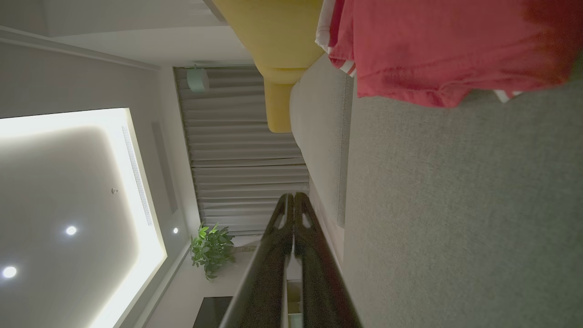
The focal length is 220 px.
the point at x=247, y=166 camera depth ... 367.8 cm.
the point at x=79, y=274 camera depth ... 185.0 cm.
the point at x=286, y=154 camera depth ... 365.6 cm.
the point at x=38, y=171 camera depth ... 156.1 cm.
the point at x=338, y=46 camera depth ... 19.5 cm.
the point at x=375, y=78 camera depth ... 14.8 cm.
